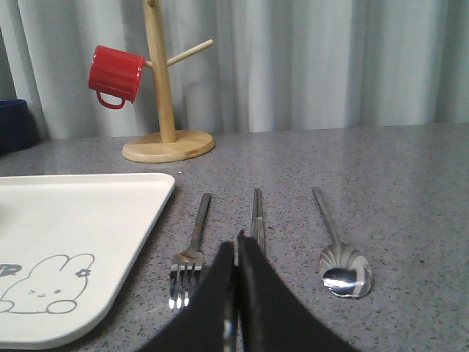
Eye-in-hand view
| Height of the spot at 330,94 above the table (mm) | 60 |
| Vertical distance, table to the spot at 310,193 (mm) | 0 |
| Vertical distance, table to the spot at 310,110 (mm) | 31 |
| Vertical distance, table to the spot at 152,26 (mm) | 186 |
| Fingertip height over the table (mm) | 104 |
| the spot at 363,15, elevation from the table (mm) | 187 |
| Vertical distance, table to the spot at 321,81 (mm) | 83 |
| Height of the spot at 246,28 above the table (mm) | 178 |
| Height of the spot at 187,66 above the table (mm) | 120 |
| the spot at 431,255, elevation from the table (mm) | 0 |
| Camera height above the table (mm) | 175 |
